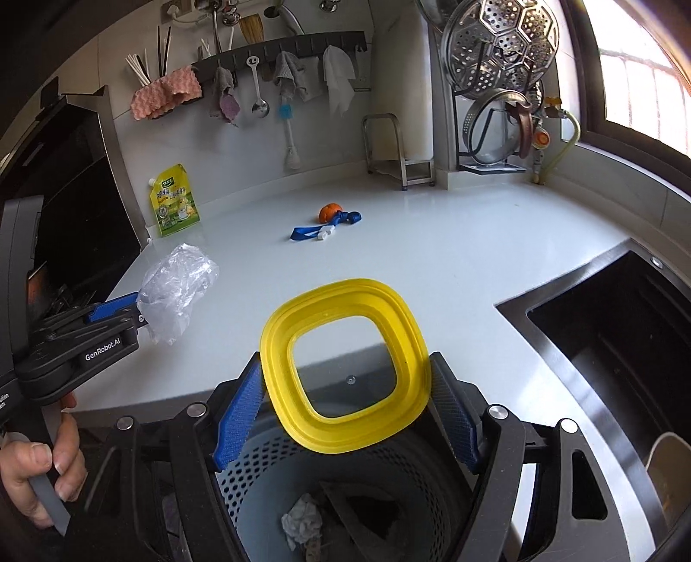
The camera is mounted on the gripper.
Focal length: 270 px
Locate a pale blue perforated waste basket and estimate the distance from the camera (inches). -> <259, 484>, 10.4 in
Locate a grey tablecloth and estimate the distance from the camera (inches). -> no grey tablecloth in view
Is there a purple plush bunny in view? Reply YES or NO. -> NO
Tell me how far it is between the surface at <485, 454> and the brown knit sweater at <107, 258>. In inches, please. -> no brown knit sweater visible
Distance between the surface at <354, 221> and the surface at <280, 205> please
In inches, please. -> 9.6
